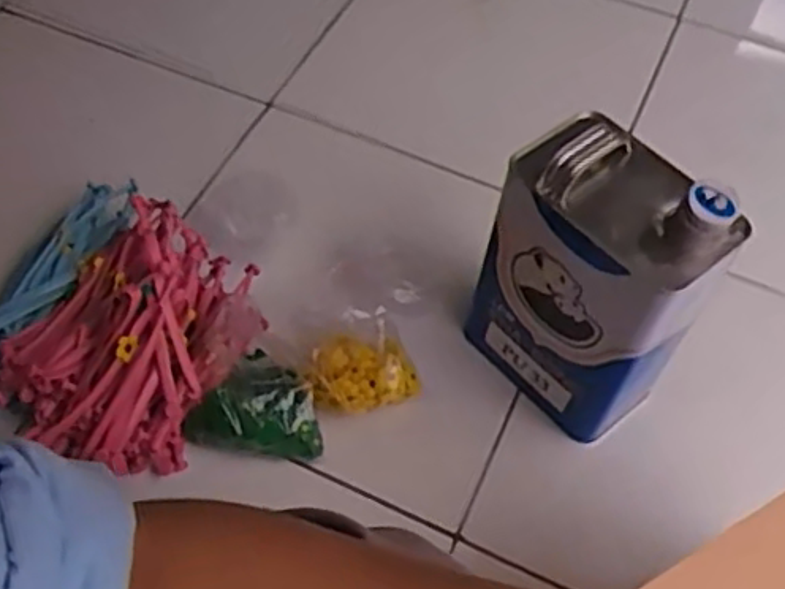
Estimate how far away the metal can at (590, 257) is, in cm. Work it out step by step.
Edges: (659, 153), (512, 382)
Actual span ~ 23.4 cm
Span in the image = sqrt((659 - 512)**2 + (382 - 153)**2) = 272 px
Focal length ~ 900 px
Distance = focal length * actual span / span in the image = 900 * 23.4 / 272 = 77.4 cm
